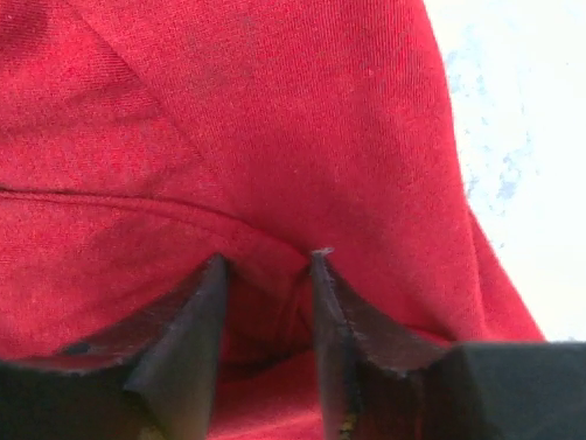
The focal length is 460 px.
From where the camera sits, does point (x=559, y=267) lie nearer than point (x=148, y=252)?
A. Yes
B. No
B
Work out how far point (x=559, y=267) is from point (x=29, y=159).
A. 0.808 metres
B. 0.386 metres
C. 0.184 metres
C
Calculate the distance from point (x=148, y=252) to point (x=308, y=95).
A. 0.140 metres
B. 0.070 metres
B
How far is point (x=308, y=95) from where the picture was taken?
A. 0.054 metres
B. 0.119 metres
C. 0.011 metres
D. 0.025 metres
B
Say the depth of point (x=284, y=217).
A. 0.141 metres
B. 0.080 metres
A
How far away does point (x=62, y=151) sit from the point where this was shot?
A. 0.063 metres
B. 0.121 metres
B
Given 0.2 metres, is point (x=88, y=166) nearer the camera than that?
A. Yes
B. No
A
